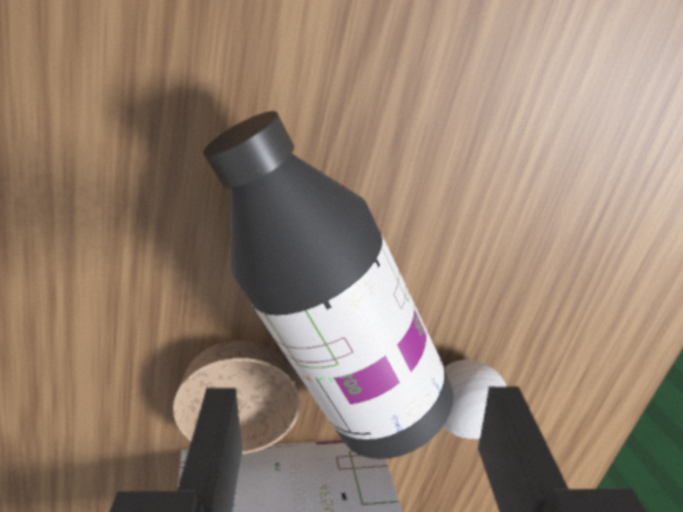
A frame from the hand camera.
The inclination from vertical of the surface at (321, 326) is 79°.
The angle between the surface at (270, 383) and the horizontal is 0°.
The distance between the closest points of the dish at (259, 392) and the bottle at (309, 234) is 1cm.
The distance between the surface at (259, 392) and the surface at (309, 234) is 12cm.
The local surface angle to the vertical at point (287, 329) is 50°.
